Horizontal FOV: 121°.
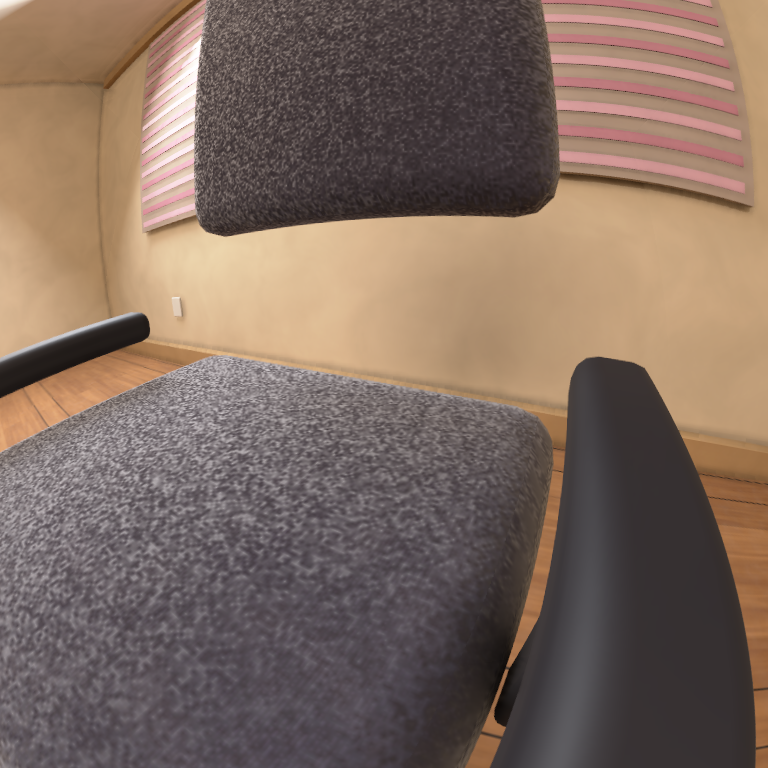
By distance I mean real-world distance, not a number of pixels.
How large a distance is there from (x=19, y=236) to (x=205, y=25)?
124.43 inches

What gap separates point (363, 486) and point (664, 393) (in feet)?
4.13

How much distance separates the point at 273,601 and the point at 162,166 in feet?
8.22

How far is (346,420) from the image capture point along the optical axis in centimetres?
28.7

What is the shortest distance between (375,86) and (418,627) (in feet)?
1.22

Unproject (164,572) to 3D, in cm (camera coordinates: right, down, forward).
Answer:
(-10.7, 9.2, 13.8)

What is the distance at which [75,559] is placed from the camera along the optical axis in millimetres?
131

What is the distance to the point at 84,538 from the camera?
14.7cm

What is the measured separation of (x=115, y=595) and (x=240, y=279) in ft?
6.00

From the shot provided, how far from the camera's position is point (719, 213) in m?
0.70

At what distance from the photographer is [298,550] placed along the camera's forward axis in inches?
6.34

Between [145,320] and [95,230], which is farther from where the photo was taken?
[95,230]

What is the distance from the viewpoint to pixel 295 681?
3.82 inches

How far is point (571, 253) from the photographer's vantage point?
1.01m

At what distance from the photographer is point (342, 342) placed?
155.4 cm

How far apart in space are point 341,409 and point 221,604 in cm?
19.7

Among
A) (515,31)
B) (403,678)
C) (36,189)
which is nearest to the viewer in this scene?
(403,678)

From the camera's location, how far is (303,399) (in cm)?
32.6

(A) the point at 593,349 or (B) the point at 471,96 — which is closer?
(B) the point at 471,96

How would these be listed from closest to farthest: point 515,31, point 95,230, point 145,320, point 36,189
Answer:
1. point 515,31
2. point 145,320
3. point 36,189
4. point 95,230

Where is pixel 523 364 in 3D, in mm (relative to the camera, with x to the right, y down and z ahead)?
(494, -69, 1220)

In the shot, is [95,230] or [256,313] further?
[95,230]

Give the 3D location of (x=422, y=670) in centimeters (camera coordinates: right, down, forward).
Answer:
(1.4, 10.6, 10.5)
